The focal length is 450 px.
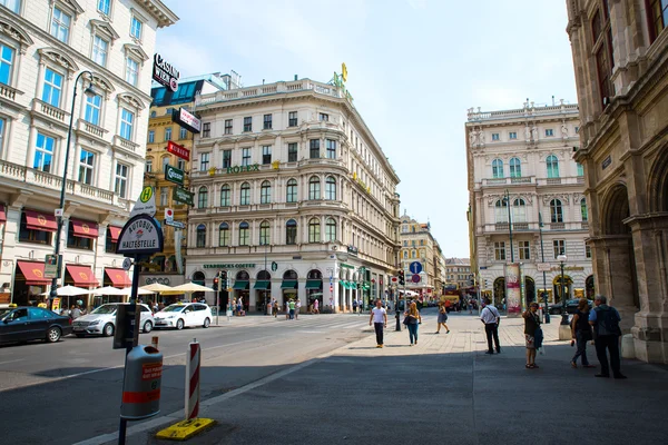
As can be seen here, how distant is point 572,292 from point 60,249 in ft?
165

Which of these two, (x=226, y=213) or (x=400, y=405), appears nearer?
(x=400, y=405)

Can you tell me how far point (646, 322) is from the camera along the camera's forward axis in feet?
36.9

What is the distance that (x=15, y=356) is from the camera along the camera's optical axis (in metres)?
13.7

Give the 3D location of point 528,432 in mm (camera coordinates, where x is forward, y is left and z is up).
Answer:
(5848, -2538, -2742)

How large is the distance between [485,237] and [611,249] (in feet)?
132

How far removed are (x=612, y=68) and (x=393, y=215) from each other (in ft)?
215

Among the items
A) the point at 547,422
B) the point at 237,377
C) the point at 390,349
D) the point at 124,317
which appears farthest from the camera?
the point at 390,349

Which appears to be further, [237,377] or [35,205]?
[35,205]

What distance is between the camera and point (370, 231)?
6028 cm

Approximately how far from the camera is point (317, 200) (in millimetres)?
46594

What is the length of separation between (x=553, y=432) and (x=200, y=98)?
180 ft

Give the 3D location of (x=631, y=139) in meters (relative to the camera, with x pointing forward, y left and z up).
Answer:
(11.80, -7.85, 2.19)

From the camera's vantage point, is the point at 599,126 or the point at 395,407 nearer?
the point at 395,407

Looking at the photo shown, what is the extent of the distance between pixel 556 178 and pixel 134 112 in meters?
46.6

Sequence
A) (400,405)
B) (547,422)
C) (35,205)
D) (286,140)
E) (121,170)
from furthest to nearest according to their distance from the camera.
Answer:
(286,140) → (121,170) → (35,205) → (400,405) → (547,422)

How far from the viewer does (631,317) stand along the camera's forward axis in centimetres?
1373

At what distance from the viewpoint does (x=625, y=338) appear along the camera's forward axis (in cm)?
1231

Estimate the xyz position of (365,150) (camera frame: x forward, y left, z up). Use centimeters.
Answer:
(6062, -430, 973)

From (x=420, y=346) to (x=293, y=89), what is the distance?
129 ft

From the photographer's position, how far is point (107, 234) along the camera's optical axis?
30.6 meters

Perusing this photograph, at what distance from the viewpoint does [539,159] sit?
55.2 m

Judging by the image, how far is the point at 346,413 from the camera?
698 centimetres
